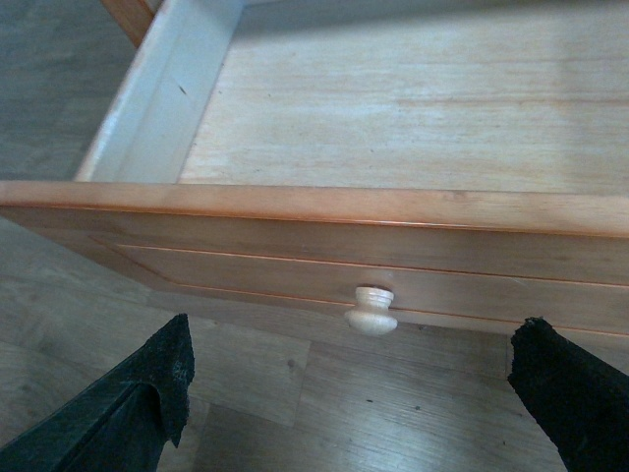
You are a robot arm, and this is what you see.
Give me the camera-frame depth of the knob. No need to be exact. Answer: 7 inches.
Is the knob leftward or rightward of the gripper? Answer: Right.
